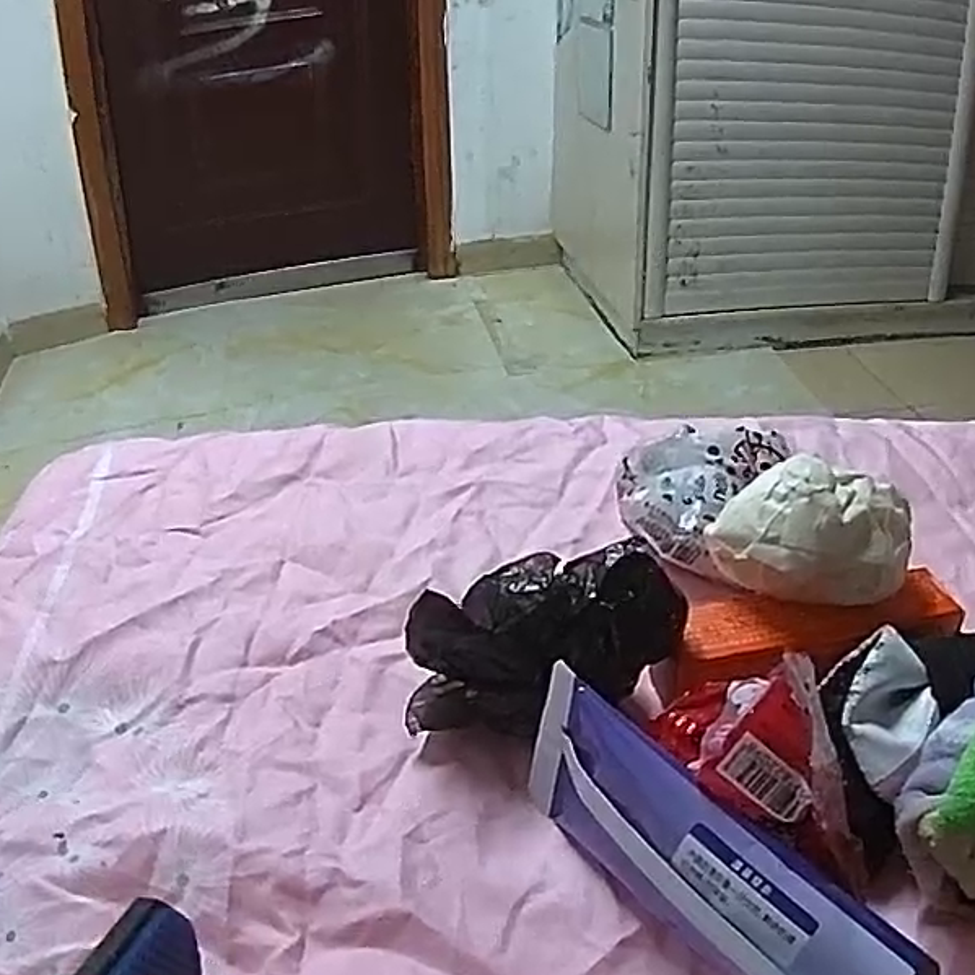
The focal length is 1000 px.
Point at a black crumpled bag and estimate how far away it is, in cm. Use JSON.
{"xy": [537, 637], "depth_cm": 25.6}
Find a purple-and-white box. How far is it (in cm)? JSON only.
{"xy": [733, 900], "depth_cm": 19.9}
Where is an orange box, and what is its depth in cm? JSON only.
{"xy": [811, 624], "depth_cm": 27.8}
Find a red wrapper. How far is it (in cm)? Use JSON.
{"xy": [746, 752], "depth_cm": 20.3}
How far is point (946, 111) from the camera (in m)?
1.88
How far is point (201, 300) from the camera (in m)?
2.30
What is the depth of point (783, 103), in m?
1.78
